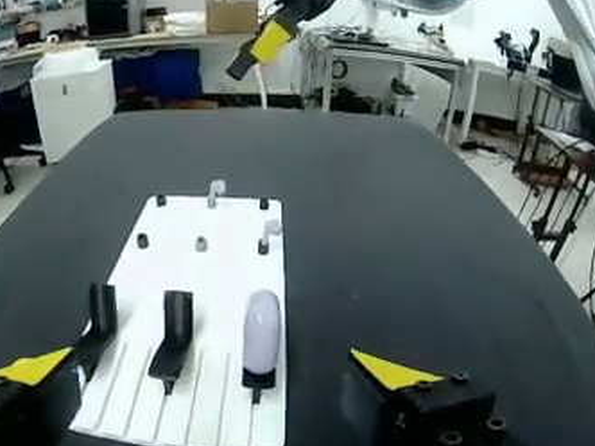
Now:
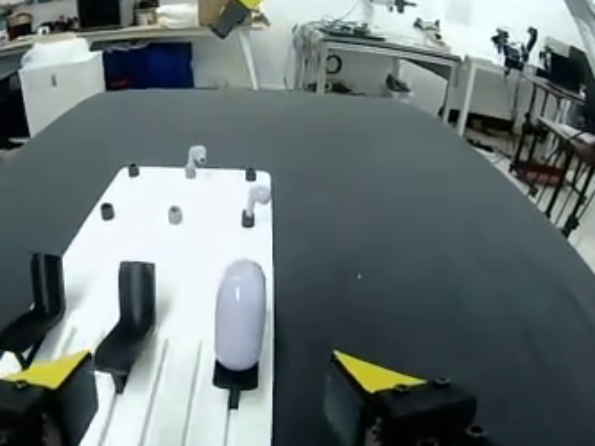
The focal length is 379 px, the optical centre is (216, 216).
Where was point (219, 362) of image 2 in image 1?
[246, 369]
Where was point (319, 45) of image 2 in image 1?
[325, 52]
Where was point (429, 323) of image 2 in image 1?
[412, 334]
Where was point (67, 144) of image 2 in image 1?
[94, 171]
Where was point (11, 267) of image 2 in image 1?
[57, 289]
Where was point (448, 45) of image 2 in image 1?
[452, 49]
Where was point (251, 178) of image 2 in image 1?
[265, 207]
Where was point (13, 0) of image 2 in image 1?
[21, 9]
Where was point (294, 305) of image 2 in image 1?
[302, 320]
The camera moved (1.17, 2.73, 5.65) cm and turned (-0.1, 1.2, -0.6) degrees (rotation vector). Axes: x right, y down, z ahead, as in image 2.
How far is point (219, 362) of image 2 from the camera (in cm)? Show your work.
In image 1: (246, 369)
Lens distortion: too large to triangulate
Estimated depth ≈ 16.9 cm
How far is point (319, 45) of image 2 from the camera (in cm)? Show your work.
In image 1: (325, 52)
Lens distortion: too large to triangulate
Estimated depth ≈ 204.3 cm
